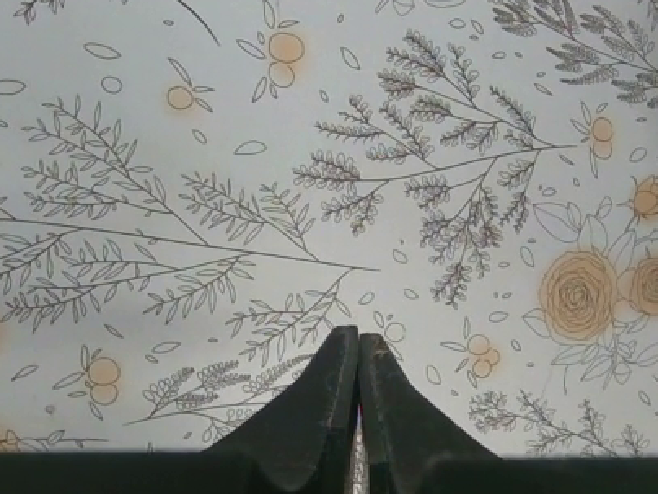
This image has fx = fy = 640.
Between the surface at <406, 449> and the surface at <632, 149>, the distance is 240 mm.
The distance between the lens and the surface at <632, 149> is 273 mm.
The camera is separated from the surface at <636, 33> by 273 mm.
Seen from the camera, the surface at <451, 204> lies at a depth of 252 mm.
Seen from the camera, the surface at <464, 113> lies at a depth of 253 mm.
